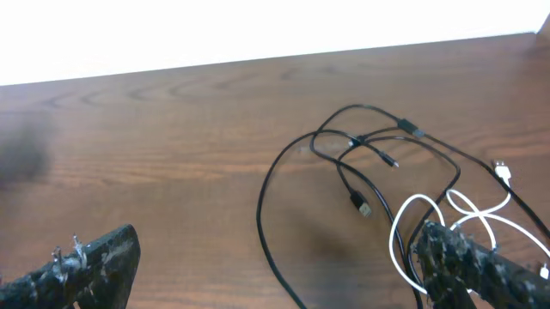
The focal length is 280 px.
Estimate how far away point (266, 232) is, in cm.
34.3
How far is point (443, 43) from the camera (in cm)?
59.5
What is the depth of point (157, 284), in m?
0.315
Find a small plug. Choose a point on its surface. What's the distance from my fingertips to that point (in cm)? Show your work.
Where the fingertips would meet: at (271, 255), depth ≈ 9.5 cm
Small plug: at (357, 198), depth ≈ 35.1 cm
Forward = object depth - fingertip depth = 35.1 - 9.5 = 25.6 cm
Right of the fingertips ≈ 10.8 cm
Down from the fingertips ≈ 2.2 cm
Straight-line distance = sqrt(forward^2 + right^2 + down^2) = sqrt(25.6^2 + 10.8^2 + 2.2^2) = 27.9 cm
